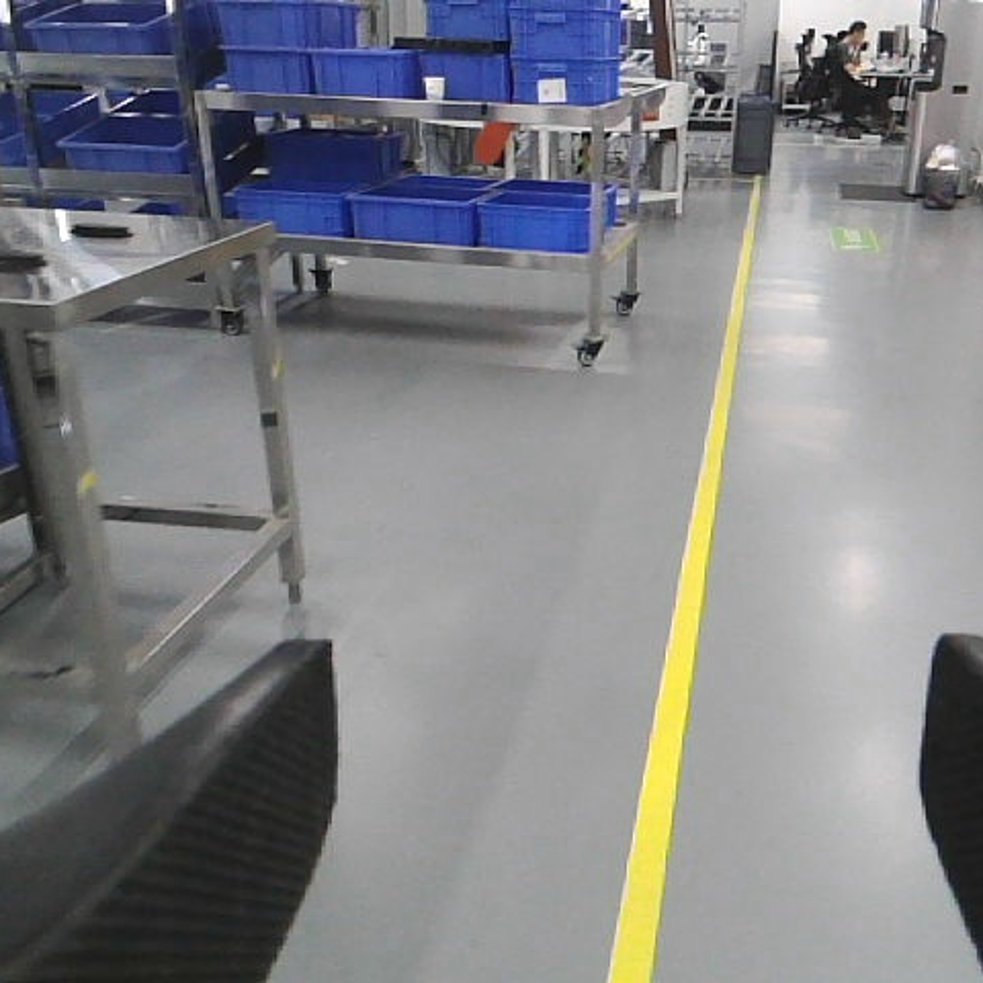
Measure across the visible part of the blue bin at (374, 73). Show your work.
Real size ≈ 37.4 cm
Edge pixels: (314, 73), (420, 73)
Apparent size = 420 - 314 = 106 px
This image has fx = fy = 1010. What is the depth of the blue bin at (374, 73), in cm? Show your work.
Distance = focal length · real size / apparent size = 1010 · 37.4 / 106 = 356.4 cm
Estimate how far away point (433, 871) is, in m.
1.464
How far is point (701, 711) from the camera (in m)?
1.827
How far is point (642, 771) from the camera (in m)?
1.677
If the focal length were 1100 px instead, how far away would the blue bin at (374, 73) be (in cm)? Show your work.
Distance = focal length · real size / apparent size = 1100 · 37.4 / 106 = 388.1 cm
